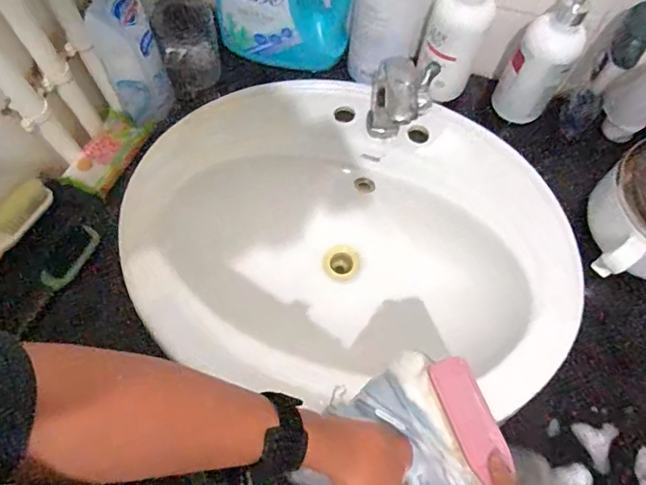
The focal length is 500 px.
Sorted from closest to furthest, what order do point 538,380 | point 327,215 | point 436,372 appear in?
point 436,372 → point 538,380 → point 327,215

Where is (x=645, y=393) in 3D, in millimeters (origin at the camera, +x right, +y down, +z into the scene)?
(348, 163, 551)

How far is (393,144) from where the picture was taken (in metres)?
0.652

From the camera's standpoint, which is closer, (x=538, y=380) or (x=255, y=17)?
(x=538, y=380)

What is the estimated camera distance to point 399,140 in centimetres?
65.2

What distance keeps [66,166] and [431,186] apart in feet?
1.513

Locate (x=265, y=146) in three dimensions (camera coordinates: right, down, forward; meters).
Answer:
(-0.075, -0.123, 0.637)

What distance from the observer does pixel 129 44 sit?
0.575 m

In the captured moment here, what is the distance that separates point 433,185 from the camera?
0.641 meters

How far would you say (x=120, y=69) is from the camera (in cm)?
58.9

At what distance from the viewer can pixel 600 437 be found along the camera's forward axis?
535mm

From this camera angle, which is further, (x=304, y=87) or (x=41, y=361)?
(x=304, y=87)

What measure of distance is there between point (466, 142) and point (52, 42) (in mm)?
506

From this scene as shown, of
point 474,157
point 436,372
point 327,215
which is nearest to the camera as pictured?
point 436,372

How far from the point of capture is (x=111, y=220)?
1.997 ft

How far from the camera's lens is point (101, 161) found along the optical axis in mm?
615

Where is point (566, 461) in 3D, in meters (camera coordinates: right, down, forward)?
(0.253, 0.228, 0.528)

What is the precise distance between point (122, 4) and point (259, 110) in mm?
198

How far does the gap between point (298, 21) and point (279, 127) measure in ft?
0.443

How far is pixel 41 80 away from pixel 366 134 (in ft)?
1.276

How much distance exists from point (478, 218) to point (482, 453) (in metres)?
0.300

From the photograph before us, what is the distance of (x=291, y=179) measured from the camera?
666 mm
